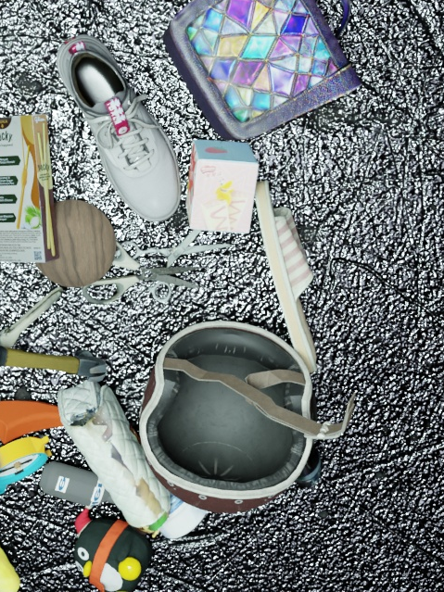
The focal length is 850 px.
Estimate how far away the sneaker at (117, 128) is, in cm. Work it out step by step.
Edge pixels: (79, 35), (167, 218)
Real size parallel to the image plane ≈ 25.7 cm
Size in the image = √((167 - 79)² + (218 - 35)²) = 203 px
Distance from the camera = focal length × real size / size in the image = 850 × 25.7 / 203 = 107.6 cm
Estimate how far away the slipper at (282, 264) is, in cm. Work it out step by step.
Edge pixels: (265, 180), (316, 369)
Real size parallel to the image plane ≈ 25.7 cm
Size in the image = √((316 - 265)² + (369 - 180)²) = 196 px
Distance from the camera = focal length × real size / size in the image = 850 × 25.7 / 196 = 111.5 cm
